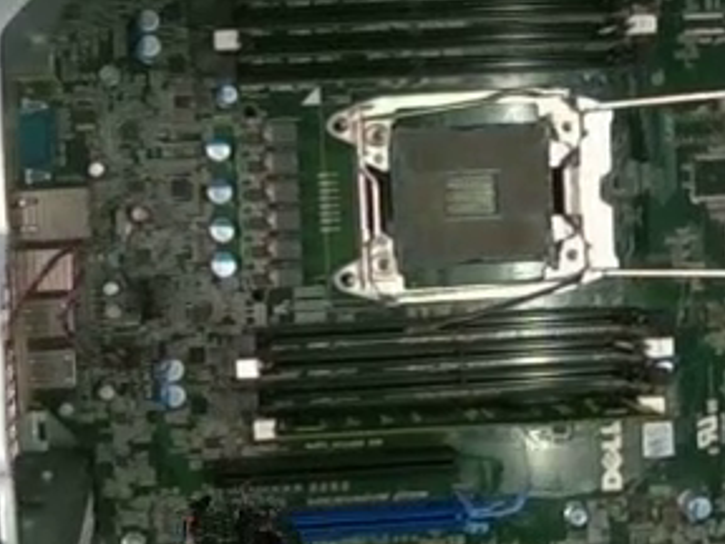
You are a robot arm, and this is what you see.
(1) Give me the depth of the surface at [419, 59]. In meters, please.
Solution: around 0.364m
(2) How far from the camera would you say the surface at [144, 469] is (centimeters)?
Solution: around 35.6cm
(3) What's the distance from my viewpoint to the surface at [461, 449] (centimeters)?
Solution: around 37.7cm
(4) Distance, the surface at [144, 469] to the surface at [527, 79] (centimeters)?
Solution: around 19.8cm
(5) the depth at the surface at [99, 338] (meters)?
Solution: around 0.348m
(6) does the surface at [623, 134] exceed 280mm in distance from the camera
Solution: yes
